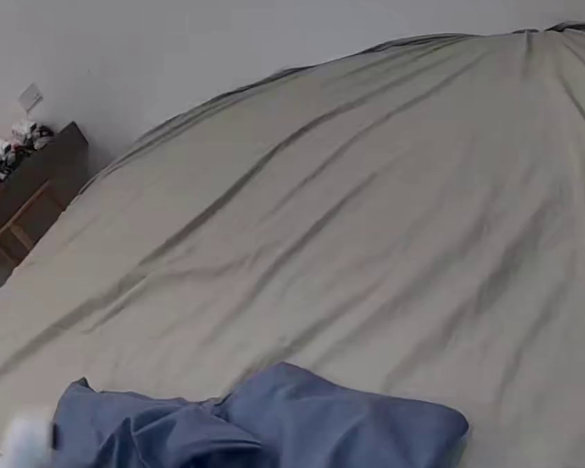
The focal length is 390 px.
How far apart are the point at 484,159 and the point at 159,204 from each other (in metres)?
0.59

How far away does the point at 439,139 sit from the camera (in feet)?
1.70

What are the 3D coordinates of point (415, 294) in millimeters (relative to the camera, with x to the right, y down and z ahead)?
(99, 47, 306)

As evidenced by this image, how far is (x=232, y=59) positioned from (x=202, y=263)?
111.4 cm

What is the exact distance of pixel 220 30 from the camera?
4.312ft

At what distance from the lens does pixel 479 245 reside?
12.68 inches

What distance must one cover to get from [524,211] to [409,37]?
1.02m

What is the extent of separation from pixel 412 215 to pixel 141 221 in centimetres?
53.8

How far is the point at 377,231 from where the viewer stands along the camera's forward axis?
399mm

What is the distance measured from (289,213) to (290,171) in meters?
0.13

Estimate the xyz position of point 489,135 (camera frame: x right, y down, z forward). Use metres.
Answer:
(0.252, -0.145, 0.482)

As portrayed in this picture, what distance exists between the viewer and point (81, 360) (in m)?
0.46

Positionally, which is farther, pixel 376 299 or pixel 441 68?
pixel 441 68

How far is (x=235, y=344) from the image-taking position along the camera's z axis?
35.1 cm

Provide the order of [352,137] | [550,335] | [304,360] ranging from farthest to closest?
1. [352,137]
2. [304,360]
3. [550,335]

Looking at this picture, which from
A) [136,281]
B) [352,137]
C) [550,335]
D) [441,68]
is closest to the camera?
[550,335]

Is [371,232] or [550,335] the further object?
[371,232]

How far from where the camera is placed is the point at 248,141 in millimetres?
840

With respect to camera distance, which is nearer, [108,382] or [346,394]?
[346,394]

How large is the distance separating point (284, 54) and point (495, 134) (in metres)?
1.01

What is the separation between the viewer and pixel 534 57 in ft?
2.38

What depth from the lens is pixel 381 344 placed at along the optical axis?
0.918 ft

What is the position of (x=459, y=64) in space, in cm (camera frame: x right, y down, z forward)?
(34.6, -40.0, 80.1)
